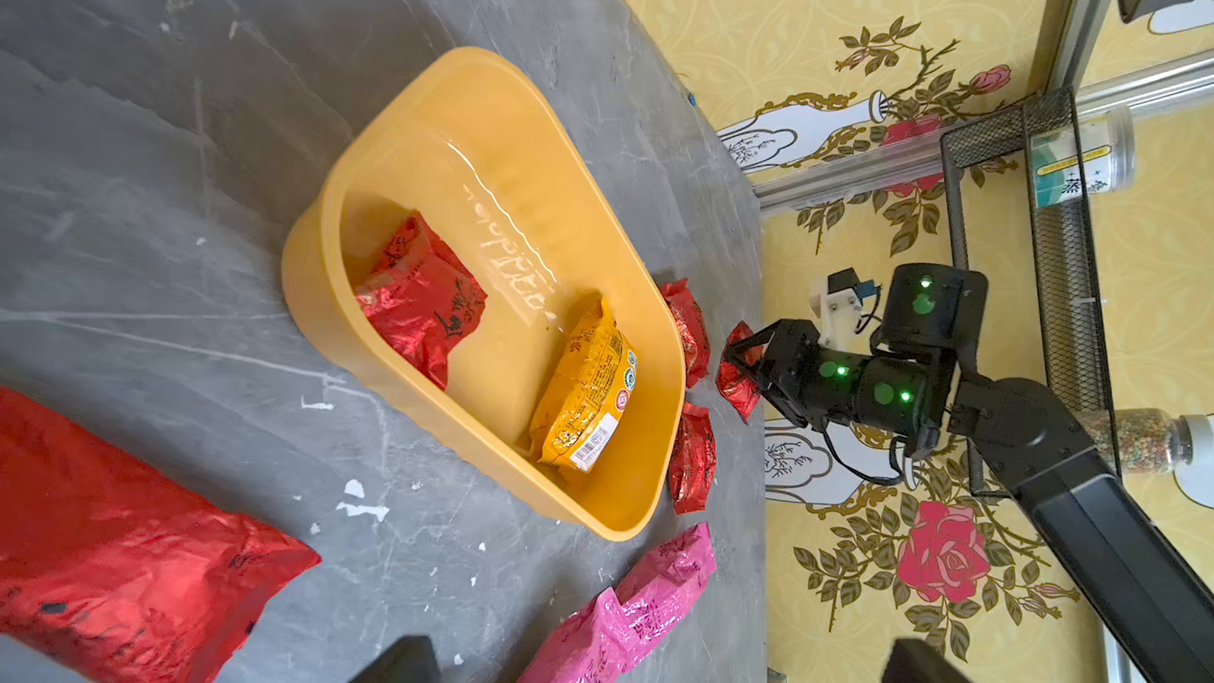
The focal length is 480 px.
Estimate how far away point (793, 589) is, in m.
0.755
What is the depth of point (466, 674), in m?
0.266
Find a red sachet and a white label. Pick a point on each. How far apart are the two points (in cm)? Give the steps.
Red sachet: pixel (423, 301), depth ~ 20.8 cm
White label: pixel (599, 437), depth ~ 32.9 cm
Offset across the image ~ 9.1 cm
Depth offset = 32.9 - 20.8 = 12.1 cm
Straight-line distance = sqrt(offset across the image**2 + depth offset**2) = sqrt(9.1**2 + 12.1**2) = 15.1 cm
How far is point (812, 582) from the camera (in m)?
0.742
